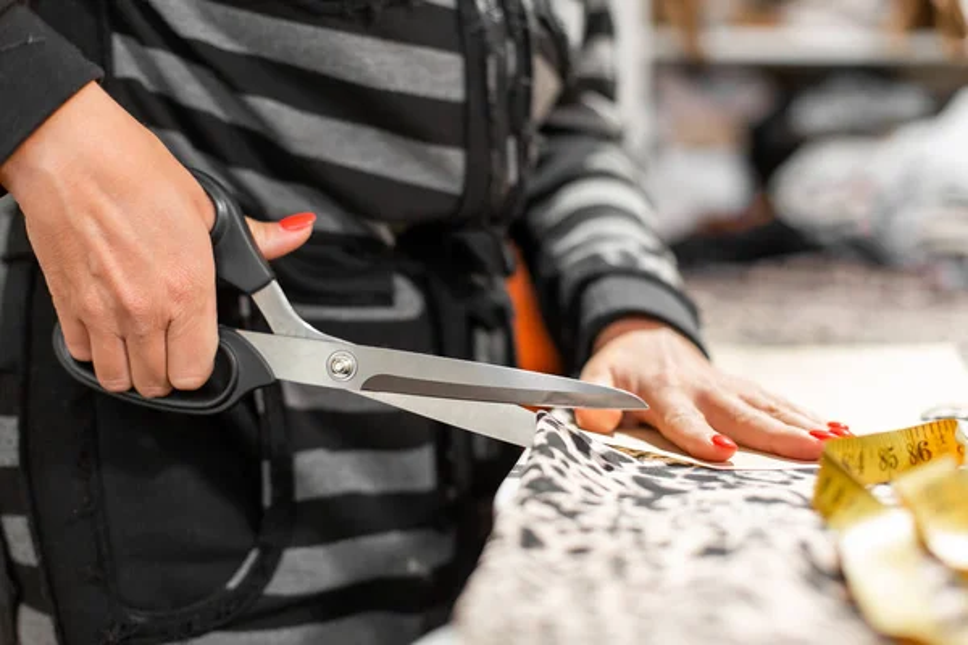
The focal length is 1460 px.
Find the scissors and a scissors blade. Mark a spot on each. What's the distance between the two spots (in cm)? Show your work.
Scissors: at (354, 363), depth: about 60.1 cm
Scissors blade: at (426, 374), depth: about 59.2 cm
Offset in the image plane: about 3.1 cm
Depth offset = 60.1 - 59.2 = 0.9 cm
Straight-line distance = sqrt(offset in the image plane^2 + depth offset^2) = sqrt(3.1^2 + 0.9^2) = 3.2 cm
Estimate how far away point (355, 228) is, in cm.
69.2
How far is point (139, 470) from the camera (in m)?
0.647
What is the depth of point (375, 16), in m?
0.651
